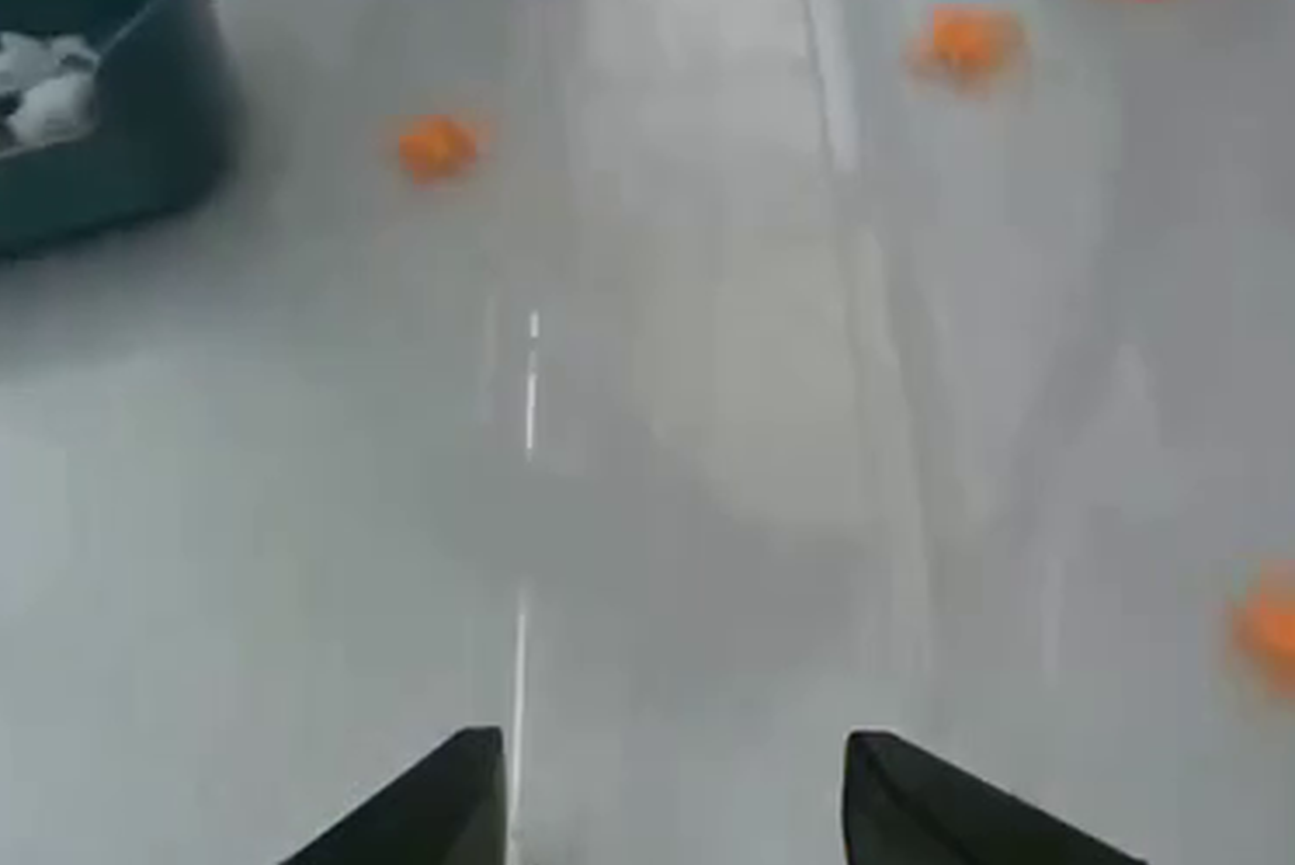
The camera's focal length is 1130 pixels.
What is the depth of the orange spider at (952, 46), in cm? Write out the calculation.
Actual size ≈ 2.9 cm
Edge pixels: (914, 46), (1022, 46)
Size in the image = 1022 − 914 = 108 px
Distance = focal length × actual size / size in the image = 1130 × 2.9 / 108 = 30.3 cm
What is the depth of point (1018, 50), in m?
0.31
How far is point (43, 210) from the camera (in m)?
0.30
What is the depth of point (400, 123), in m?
0.33
